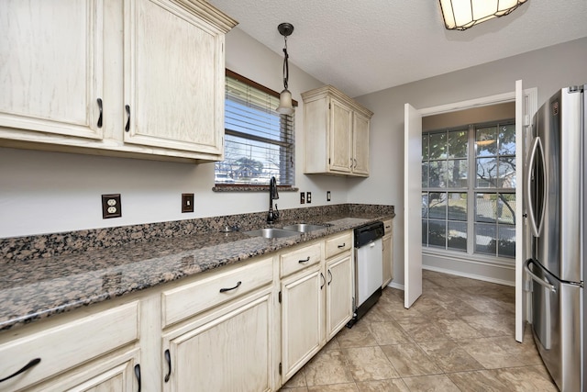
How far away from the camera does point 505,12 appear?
1.49 metres

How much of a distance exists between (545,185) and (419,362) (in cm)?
148

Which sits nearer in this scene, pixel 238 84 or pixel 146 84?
pixel 146 84

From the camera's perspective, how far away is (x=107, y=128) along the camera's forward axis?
999 mm

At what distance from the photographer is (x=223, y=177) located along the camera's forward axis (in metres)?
1.84

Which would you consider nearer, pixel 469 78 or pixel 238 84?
pixel 238 84

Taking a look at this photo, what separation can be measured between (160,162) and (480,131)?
13.0ft

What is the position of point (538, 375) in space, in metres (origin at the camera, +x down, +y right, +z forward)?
(1.18, 1.61, 1.55)

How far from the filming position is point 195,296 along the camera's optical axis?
0.95 m

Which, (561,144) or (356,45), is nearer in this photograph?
(561,144)

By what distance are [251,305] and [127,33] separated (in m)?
1.37

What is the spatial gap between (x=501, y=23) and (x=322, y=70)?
1.52 meters

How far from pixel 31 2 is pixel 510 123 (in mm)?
4388

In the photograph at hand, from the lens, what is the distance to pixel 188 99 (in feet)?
4.11

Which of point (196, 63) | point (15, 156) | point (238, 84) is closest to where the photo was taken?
point (15, 156)

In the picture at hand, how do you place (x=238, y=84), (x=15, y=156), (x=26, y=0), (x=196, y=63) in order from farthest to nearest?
(x=238, y=84) > (x=196, y=63) > (x=15, y=156) > (x=26, y=0)

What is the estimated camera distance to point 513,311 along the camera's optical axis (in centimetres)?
234

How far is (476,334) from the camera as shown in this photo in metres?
2.00

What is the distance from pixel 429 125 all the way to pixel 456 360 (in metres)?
3.06

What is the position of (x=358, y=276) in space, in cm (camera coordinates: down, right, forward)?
(71, 57, 207)

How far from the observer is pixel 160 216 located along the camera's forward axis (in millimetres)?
1444

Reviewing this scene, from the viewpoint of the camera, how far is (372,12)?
5.70 ft

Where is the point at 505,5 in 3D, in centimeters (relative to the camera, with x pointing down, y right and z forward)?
(-115, 128, 143)
